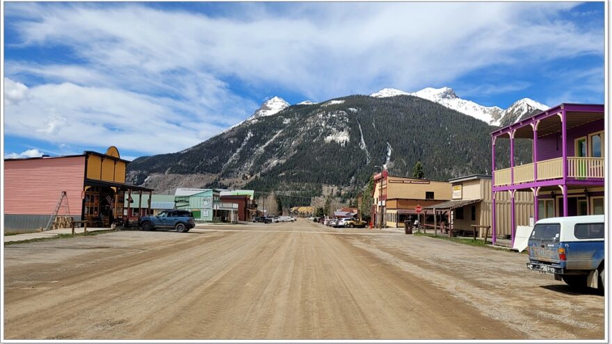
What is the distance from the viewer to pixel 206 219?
77.8m

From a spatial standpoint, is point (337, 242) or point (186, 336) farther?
point (337, 242)

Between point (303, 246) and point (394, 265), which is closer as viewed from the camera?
point (394, 265)

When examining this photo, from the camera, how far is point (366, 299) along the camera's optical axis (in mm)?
9625

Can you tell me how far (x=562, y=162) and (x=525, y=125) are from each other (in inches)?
154

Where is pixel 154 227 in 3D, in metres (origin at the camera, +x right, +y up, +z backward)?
(-12.02, -4.40, -37.47)

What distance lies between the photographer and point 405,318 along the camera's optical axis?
7.84 meters

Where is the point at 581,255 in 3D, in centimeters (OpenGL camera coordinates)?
(627, -190, -1077)

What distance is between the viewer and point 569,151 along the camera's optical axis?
82.7 ft

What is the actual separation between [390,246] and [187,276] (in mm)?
16737

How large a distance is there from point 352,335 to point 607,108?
17.7ft

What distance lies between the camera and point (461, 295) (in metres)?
10.4

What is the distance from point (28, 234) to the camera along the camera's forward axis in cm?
2834

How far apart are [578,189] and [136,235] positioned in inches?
1021

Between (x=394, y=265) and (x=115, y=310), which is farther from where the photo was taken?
(x=394, y=265)

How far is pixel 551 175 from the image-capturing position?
73.3 feet

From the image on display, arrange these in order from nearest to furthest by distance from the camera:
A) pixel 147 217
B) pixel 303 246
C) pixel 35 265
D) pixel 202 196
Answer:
1. pixel 35 265
2. pixel 303 246
3. pixel 147 217
4. pixel 202 196

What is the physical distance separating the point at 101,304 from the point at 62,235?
2191 cm

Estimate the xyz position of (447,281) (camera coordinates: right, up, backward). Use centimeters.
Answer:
(375, -291, -1255)

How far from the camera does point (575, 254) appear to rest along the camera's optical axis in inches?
424

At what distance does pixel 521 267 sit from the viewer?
1653cm

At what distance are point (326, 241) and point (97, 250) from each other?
14.5 m

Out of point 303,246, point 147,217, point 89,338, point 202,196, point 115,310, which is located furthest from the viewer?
point 202,196
